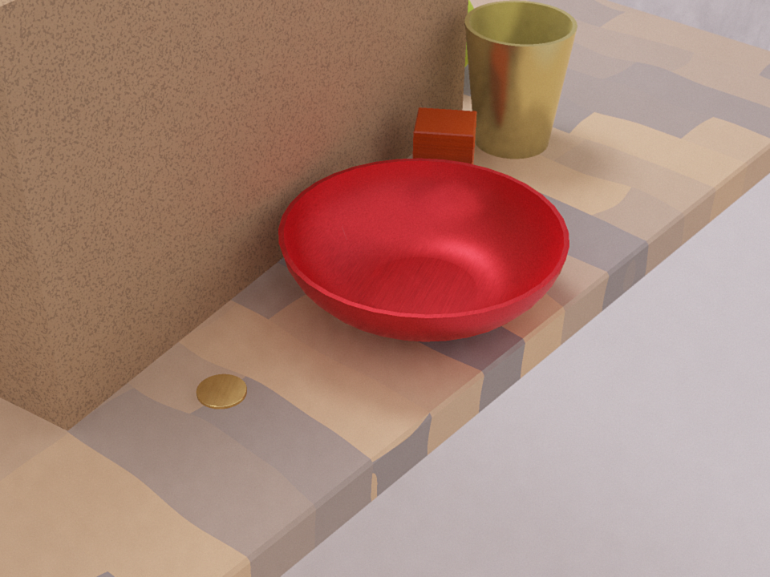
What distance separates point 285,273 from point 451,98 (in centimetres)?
21.6

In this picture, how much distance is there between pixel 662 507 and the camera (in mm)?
1730

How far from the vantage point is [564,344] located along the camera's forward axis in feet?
6.646

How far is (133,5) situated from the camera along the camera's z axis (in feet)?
1.815

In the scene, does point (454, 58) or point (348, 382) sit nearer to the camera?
point (348, 382)

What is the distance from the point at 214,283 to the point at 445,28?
258 millimetres

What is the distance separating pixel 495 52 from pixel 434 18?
0.049 metres

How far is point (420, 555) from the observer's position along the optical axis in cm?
165.3

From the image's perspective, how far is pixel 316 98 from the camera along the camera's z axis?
0.712m

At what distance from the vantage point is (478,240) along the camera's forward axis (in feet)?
2.417

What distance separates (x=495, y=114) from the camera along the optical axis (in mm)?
817

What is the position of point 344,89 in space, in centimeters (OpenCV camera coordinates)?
(-2.4, -11.8, 73.5)

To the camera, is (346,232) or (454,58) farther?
(454,58)

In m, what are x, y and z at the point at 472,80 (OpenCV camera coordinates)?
(0.058, -0.138, 0.820)

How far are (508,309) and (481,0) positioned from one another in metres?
0.497

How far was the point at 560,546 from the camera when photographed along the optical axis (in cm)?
167.0

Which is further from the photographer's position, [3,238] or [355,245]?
[355,245]
